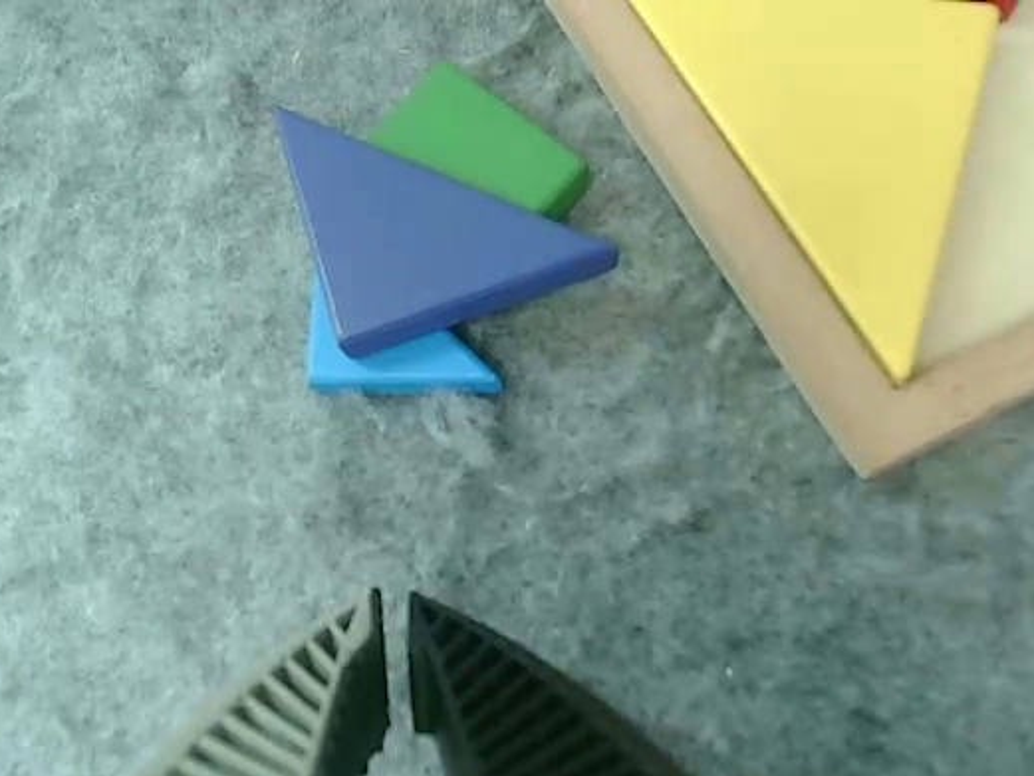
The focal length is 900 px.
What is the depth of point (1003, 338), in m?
0.141
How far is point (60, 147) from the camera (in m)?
0.184
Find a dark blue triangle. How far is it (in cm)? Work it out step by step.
Pixel: (429, 247)
Endpoints: (379, 351), (449, 180)
Size in pixels = √((449 - 379)² + (351 - 180)²) = 185 px
Actual size ≈ 2.9 cm
Depth = focal length × actual size / size in pixels = 900 × 2.9 / 185 = 14.1 cm
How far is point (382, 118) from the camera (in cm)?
17.1
